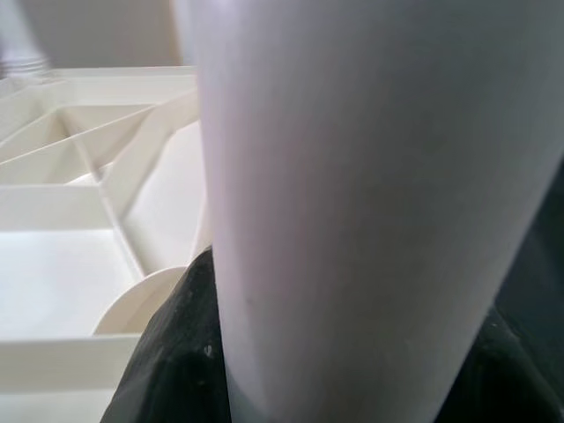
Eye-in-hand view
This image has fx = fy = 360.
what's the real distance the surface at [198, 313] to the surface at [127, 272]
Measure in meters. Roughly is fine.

Around 0.18 meters.

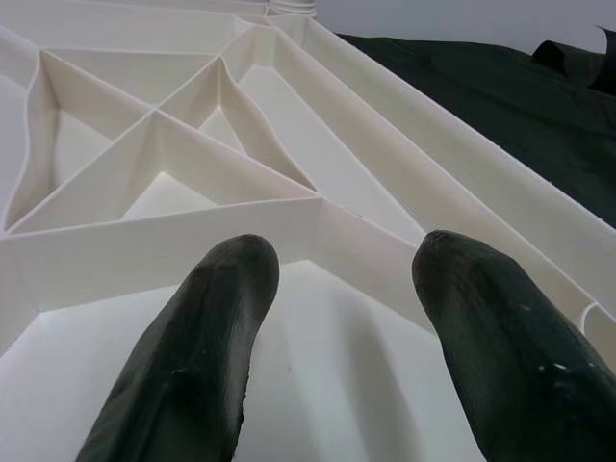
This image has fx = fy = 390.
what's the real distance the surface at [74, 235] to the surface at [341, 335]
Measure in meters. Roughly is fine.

Around 0.10 meters.

